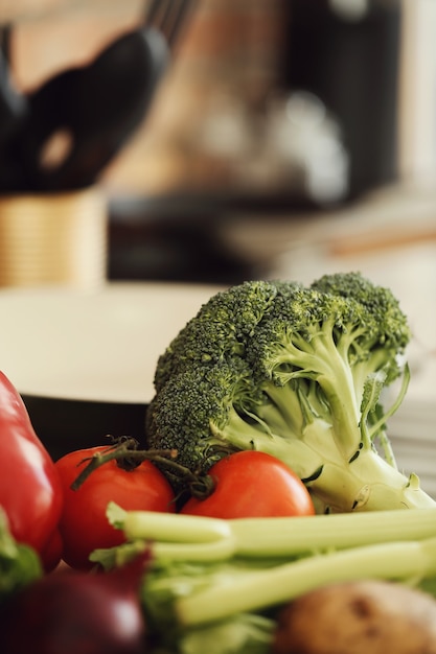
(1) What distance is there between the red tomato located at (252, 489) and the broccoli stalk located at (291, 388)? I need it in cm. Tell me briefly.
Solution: Looks like 10.5 cm.
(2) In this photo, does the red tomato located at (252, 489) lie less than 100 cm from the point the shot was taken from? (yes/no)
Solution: yes
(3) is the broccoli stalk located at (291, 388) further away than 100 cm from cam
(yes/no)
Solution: no
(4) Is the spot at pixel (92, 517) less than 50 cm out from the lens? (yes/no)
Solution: no
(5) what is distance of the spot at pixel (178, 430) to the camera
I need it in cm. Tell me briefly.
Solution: The depth is 82.5 cm.
